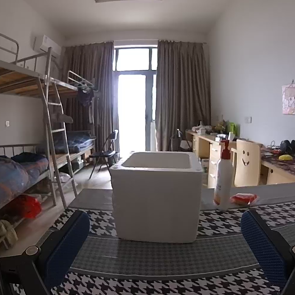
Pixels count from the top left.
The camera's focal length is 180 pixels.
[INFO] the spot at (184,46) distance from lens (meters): 3.68
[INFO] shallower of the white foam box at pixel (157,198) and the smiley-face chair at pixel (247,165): white foam box
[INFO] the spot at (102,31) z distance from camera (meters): 3.64
